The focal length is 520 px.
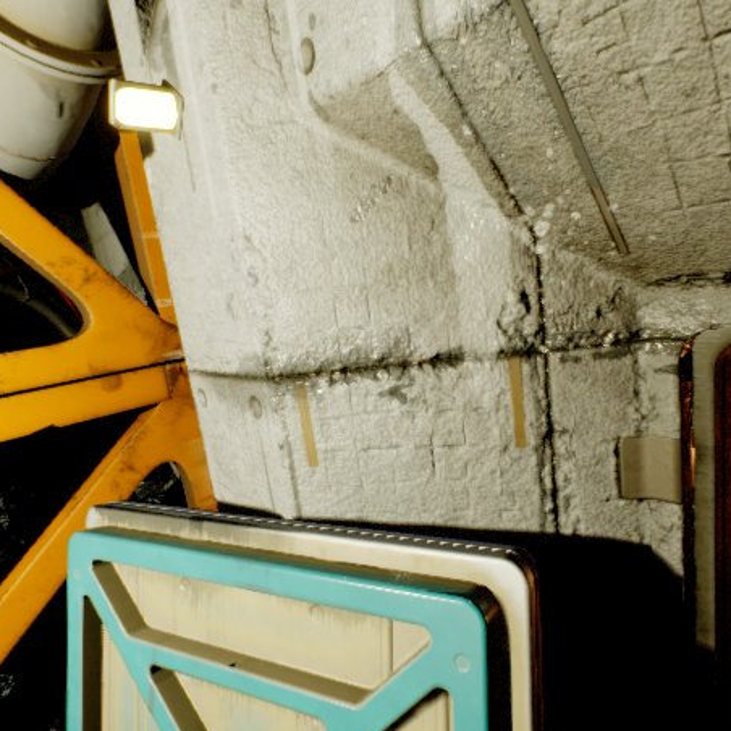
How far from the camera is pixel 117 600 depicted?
67.2 inches

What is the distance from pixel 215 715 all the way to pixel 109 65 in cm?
234

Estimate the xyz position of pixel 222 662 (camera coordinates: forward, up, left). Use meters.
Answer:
(1.45, -0.84, 0.40)

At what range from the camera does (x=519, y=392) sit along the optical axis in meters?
1.48

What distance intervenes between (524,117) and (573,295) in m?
0.49

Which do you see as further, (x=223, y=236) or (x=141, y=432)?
(x=141, y=432)

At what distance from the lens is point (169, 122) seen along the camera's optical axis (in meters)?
1.67

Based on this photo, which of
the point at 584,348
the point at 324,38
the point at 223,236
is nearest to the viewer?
the point at 324,38

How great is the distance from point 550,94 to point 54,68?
184cm

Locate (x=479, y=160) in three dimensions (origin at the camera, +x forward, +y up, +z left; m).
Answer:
(1.29, 0.50, -0.28)

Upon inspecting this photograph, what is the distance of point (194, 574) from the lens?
4.94 ft

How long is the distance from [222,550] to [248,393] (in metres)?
0.51

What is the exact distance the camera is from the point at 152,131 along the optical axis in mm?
1861

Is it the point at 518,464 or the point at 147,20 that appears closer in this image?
the point at 518,464

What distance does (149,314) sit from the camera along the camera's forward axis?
284 centimetres

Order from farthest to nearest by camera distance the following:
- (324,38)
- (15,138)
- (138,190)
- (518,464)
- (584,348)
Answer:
(138,190) > (15,138) > (518,464) > (584,348) > (324,38)

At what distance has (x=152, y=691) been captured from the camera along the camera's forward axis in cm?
157

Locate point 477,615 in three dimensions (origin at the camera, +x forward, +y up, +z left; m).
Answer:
(1.08, -0.54, -0.24)

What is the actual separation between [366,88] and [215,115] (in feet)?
1.62

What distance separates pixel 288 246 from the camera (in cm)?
154

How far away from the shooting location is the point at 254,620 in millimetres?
1480

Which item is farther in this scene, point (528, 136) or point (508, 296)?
point (508, 296)

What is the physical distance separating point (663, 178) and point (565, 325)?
448mm
